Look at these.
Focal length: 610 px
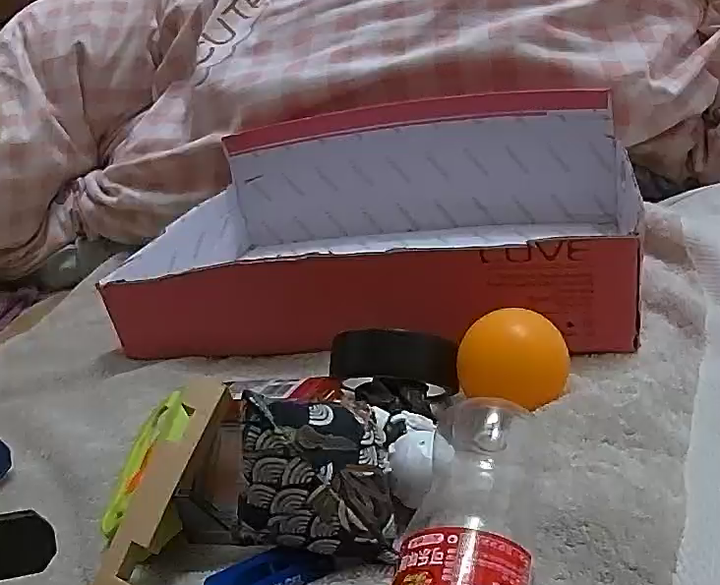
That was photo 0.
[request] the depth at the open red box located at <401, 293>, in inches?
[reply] 10.2
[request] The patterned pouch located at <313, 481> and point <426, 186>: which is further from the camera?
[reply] point <426, 186>
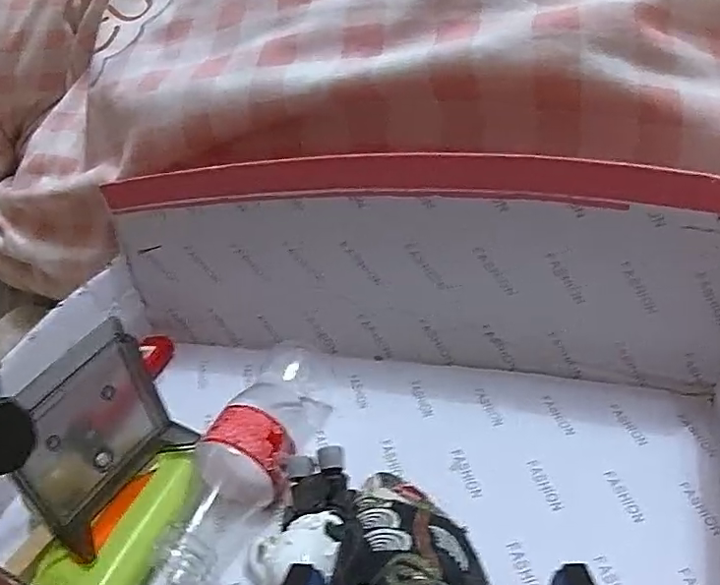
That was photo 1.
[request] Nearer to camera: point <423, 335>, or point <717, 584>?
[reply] point <717, 584>
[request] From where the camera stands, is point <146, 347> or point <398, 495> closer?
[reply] point <398, 495>
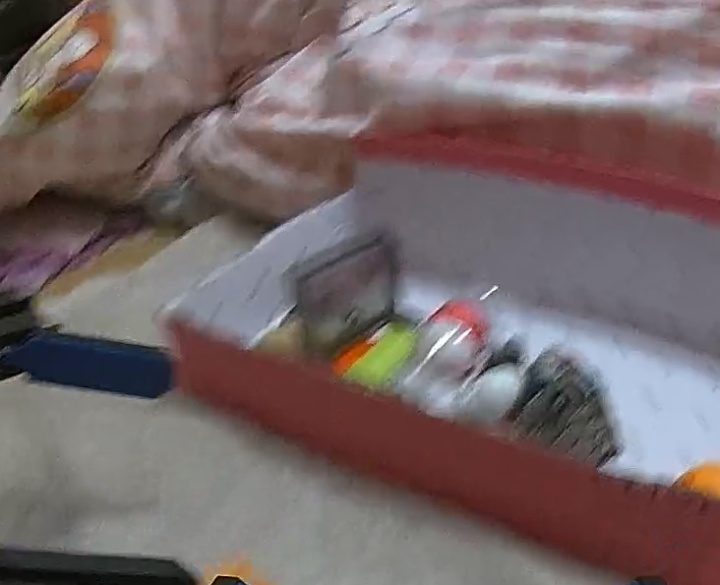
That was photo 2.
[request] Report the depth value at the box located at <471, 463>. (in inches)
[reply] 7.9
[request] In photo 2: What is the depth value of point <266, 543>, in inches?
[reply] 8.4
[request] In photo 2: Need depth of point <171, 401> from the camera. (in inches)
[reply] 11.7
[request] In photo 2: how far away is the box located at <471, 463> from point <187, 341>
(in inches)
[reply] 5.9
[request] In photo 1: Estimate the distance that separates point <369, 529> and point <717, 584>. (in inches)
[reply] 4.4
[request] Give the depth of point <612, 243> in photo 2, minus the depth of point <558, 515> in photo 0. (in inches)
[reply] 6.3
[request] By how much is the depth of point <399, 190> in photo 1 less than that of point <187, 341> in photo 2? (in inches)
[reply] 2.4
